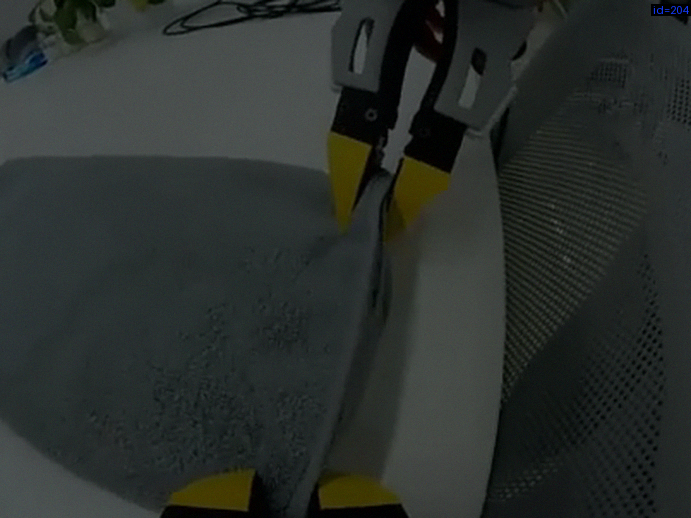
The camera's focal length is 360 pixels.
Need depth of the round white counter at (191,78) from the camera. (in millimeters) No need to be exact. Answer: About 325 millimeters
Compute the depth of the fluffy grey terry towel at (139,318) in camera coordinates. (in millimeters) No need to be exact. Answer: About 142 millimeters
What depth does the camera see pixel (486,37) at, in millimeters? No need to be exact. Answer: About 128 millimeters
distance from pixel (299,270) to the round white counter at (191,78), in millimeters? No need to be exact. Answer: About 292 millimeters
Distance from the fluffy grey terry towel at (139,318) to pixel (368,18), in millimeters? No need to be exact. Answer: About 174 millimeters
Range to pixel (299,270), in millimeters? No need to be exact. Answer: About 160 millimeters
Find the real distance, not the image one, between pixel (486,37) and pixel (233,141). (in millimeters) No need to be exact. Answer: About 181 millimeters
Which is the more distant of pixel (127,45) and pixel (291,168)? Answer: Pixel (127,45)
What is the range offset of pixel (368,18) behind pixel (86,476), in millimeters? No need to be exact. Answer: About 42 millimeters
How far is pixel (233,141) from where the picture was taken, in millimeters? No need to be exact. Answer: About 242 millimeters
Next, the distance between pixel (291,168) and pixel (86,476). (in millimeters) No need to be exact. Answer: About 192 millimeters
